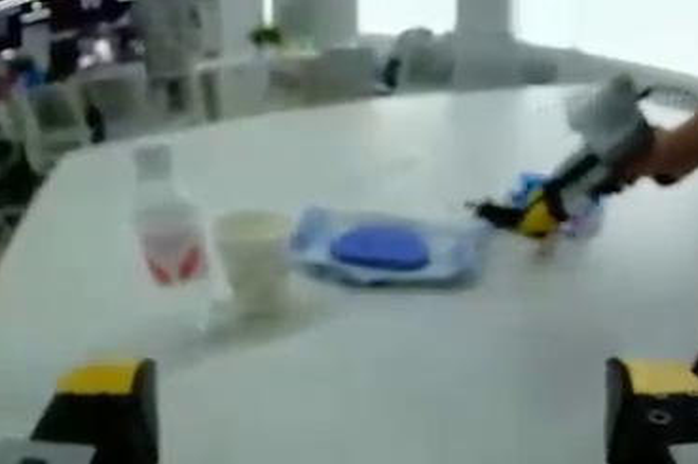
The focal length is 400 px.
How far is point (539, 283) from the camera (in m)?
0.399
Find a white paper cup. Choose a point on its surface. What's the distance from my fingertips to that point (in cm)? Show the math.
Where the fingertips would meet: pixel (366, 353), depth ~ 12.4 cm
White paper cup: pixel (253, 235), depth ~ 33.5 cm
Forward = object depth - fingertip depth = 33.5 - 12.4 = 21.1 cm
Right of the fingertips ~ -10.2 cm
Down from the fingertips ~ -1.8 cm
Total distance = sqrt(forward**2 + right**2 + down**2) = sqrt(21.1**2 + (-10.2)**2 + (-1.8)**2) = 23.5 cm
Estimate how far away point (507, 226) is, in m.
0.448
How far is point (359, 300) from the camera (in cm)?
38.3
